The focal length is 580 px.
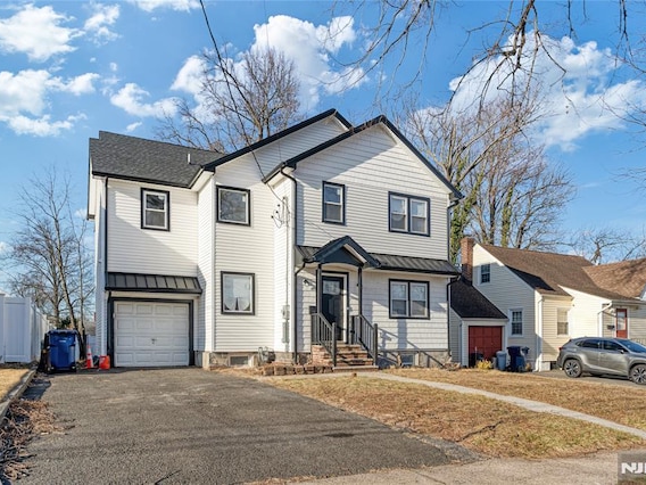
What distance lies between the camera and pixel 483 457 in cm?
729

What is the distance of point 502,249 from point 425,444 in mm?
23815

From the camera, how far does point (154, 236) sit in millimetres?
18735

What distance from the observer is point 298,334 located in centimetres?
1750

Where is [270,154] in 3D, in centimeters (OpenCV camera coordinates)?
(-175, -291, 1923)

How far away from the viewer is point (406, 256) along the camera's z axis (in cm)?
2017

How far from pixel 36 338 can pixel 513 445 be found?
16677 millimetres

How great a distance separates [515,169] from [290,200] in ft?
73.9

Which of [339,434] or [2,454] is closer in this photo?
[2,454]

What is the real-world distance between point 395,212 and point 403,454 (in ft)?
45.0

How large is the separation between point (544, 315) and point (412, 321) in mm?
10037

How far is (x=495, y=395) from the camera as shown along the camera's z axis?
12.0m

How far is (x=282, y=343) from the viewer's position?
1773 centimetres

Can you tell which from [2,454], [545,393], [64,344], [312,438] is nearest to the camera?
[2,454]

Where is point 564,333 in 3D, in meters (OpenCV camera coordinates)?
(11.57, 4.33, 27.78)

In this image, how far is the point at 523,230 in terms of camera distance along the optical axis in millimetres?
39640

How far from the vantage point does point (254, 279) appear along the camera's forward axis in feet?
60.3

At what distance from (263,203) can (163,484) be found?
45.2 feet

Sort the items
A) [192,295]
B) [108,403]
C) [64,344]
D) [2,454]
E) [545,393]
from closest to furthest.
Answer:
[2,454]
[108,403]
[545,393]
[64,344]
[192,295]

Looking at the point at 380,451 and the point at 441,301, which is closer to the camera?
the point at 380,451

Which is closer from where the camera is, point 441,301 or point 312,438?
point 312,438

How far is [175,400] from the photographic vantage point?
1034cm

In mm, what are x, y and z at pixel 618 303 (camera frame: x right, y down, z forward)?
(13726, 2829, 26967)
